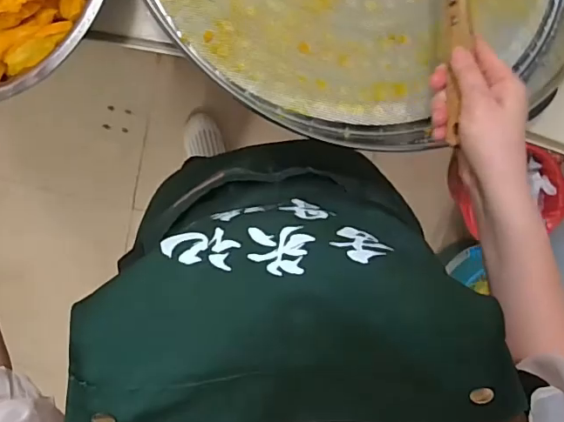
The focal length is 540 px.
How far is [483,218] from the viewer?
0.384 m

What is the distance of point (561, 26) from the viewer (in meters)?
0.529

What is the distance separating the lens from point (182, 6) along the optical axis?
1.707ft

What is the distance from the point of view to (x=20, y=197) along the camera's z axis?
4.432ft

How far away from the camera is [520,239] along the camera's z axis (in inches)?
14.24

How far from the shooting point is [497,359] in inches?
9.85

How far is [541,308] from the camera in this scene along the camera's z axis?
0.364 m

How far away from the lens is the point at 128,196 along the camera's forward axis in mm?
1381
